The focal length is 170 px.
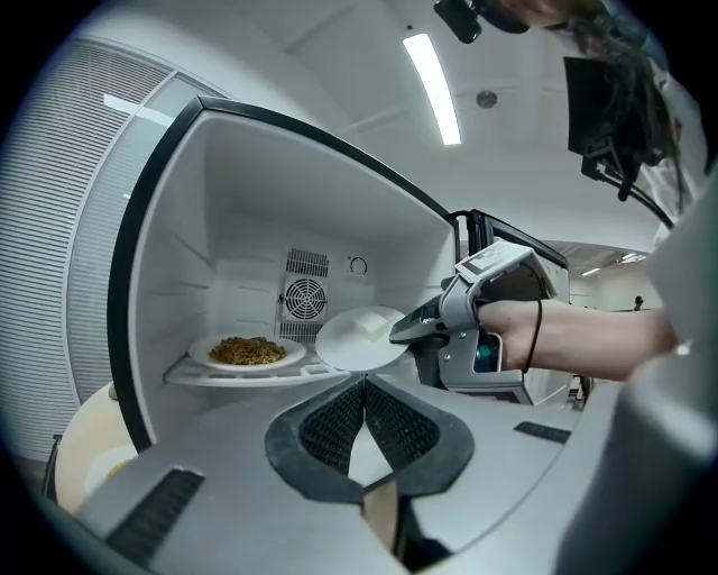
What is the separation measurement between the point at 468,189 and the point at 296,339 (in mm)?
3001

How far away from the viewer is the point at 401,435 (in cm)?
6.9

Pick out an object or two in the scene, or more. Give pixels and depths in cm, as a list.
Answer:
- noodle dish (247, 350): 17.2 cm
- fan grille (302, 300): 32.5 cm

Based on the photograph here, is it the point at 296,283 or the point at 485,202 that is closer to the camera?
the point at 296,283

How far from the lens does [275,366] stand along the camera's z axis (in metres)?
0.158

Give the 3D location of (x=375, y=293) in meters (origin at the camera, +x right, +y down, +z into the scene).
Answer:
(0.036, 0.013, 0.423)

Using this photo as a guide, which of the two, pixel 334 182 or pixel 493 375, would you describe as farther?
pixel 334 182

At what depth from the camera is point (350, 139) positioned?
184.9 centimetres

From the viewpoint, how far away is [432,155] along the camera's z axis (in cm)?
223.1

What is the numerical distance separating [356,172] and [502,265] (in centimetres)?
17.4

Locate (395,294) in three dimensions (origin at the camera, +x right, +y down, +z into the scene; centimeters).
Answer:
(7.5, 1.4, 36.6)

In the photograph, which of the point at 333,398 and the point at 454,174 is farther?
the point at 454,174

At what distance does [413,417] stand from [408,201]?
237mm

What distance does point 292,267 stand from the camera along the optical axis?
0.322 m

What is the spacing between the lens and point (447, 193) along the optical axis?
2336mm

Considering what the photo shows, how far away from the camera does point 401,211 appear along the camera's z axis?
0.240 metres

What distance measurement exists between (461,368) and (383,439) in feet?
0.241

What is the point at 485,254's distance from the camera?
15.5 centimetres
